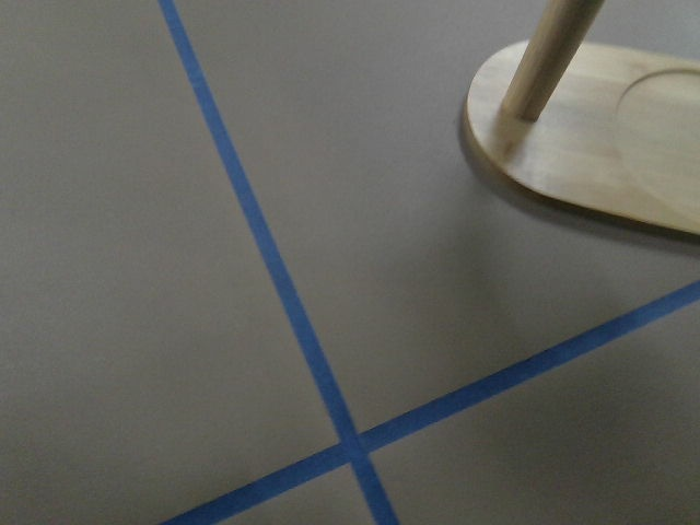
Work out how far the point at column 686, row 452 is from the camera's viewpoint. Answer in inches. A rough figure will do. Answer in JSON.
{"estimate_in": 10}
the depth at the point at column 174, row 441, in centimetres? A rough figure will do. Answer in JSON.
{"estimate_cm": 24}
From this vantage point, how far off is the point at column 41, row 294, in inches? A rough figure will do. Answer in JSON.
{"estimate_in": 10}
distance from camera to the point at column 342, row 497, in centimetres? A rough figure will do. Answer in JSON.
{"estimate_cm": 23}
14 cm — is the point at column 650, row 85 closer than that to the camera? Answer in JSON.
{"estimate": false}
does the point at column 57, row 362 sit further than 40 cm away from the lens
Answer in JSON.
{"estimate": false}
